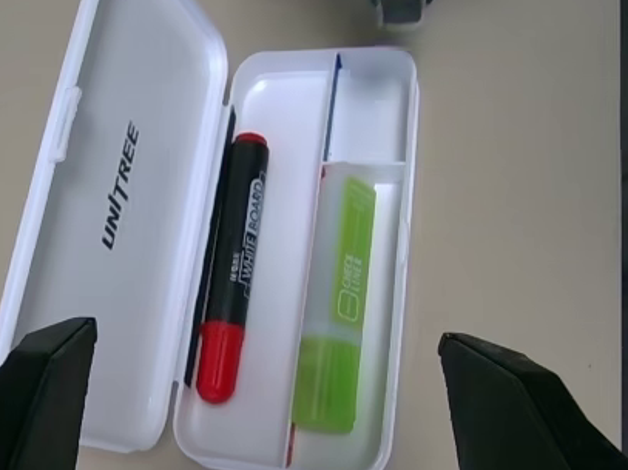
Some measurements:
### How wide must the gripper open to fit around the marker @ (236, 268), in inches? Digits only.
0.7

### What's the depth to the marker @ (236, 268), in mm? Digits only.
264

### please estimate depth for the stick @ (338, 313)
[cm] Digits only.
24.3

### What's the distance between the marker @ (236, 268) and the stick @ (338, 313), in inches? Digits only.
2.0

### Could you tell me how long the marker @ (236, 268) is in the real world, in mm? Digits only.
126

